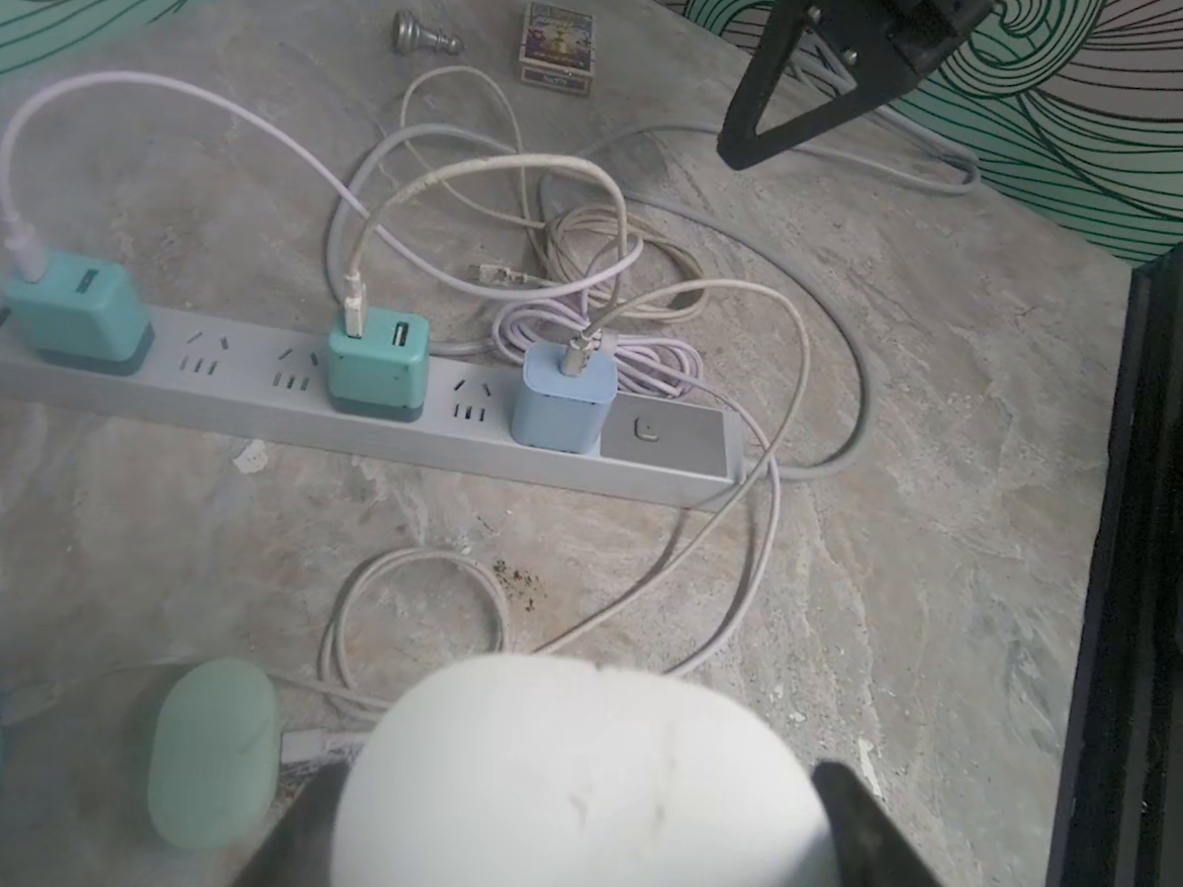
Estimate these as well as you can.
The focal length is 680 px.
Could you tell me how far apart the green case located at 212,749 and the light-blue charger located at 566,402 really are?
18.0 cm
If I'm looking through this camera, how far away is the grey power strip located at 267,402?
31.5 cm
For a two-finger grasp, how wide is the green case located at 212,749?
4.5 cm
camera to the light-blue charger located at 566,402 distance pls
29.8 cm
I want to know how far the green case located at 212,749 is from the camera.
24.4 cm
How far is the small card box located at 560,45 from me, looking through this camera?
54.5 cm
